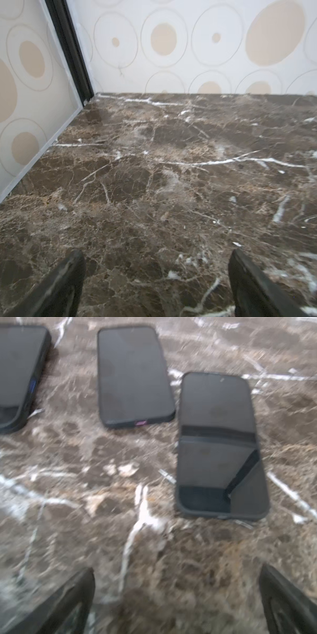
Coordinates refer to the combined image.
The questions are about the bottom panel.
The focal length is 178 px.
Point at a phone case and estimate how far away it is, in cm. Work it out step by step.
Location: (133, 374)
Edge pixels: (97, 379), (167, 373)
Apparent size = √((167 − 97)² + (379 − 373)²) = 70 px
Actual size ≈ 7.5 cm
Depth = focal length × actual size ÷ apparent size = 178 × 7.5 ÷ 70 = 19.1 cm
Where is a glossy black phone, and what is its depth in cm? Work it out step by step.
Location: (219, 440)
Edge pixels: (177, 444), (259, 448)
Apparent size = √((259 − 177)² + (448 − 444)²) = 82 px
Actual size ≈ 7.1 cm
Depth = focal length × actual size ÷ apparent size = 178 × 7.1 ÷ 82 = 15.4 cm
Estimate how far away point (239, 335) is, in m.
0.261
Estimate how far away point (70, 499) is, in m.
0.136
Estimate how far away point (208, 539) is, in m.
0.130
